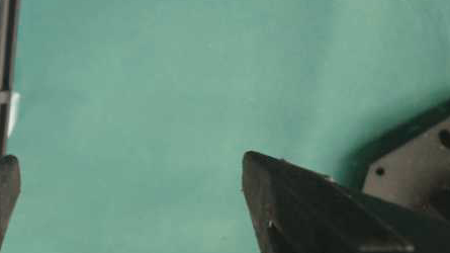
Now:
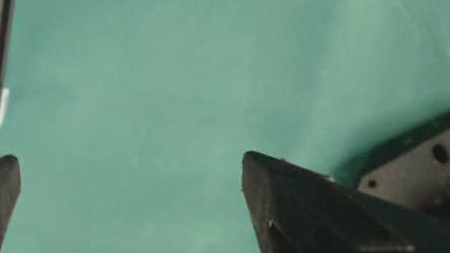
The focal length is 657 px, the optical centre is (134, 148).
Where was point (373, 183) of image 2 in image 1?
[381, 171]
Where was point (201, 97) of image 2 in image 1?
[207, 93]
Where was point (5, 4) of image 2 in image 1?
[10, 10]
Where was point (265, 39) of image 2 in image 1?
[268, 34]
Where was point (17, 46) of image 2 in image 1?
[25, 50]
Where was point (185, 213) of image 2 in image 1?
[196, 208]
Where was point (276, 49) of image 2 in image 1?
[279, 43]
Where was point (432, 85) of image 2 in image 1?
[435, 72]
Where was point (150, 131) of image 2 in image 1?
[158, 128]
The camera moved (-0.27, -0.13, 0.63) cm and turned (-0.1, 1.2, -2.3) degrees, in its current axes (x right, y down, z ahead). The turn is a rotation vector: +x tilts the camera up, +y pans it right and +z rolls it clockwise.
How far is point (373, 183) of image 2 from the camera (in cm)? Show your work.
In image 1: (381, 171)
Lens distortion: small
Without the rotation = (381, 171) rotated by (0.1, -1.2, 2.3) degrees = (364, 179)
Parallax in x = 364 - 373 = -9 px, too small to triangulate
Estimated depth ≈ 35.6 cm
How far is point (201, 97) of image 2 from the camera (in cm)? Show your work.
In image 1: (207, 93)
Lens distortion: small
Without the rotation = (207, 93) rotated by (0.1, -1.2, 2.3) degrees = (195, 95)
Parallax in x = 195 - 201 = -6 px, too small to triangulate
Estimated depth ≈ 35.4 cm
